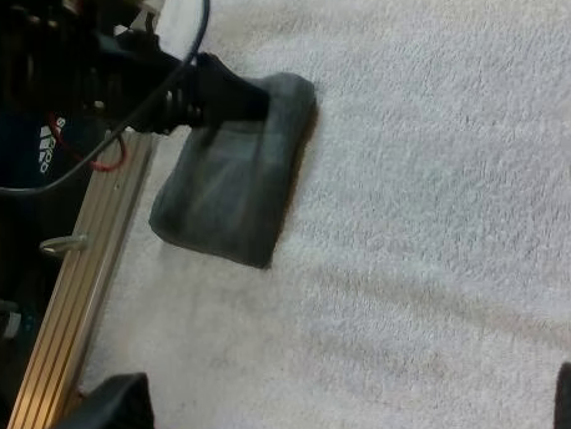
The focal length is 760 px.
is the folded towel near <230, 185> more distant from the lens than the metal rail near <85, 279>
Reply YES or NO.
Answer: NO
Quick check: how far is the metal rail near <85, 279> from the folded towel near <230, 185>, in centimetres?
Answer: 23.0 centimetres
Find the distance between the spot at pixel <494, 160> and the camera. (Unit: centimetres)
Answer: 46.7 centimetres
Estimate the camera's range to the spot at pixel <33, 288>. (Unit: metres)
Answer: 1.310 metres
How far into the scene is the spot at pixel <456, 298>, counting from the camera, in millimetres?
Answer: 457 millimetres
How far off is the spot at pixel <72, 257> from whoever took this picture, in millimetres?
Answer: 770 millimetres
